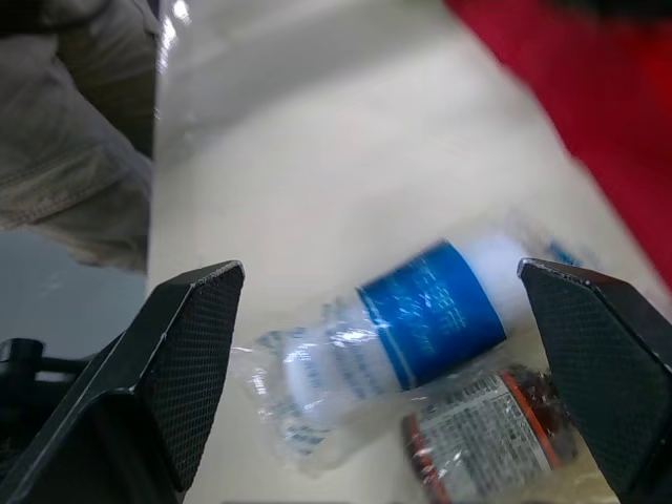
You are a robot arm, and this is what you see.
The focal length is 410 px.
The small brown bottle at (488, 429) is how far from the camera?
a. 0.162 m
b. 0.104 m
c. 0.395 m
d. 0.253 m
b
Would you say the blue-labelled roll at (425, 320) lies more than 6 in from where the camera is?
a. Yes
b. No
b
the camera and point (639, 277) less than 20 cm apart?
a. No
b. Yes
b
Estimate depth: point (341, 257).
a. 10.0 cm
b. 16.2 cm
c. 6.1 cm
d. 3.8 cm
b
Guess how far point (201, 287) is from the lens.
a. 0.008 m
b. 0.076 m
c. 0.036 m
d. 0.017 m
b
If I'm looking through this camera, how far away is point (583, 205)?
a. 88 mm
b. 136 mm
b
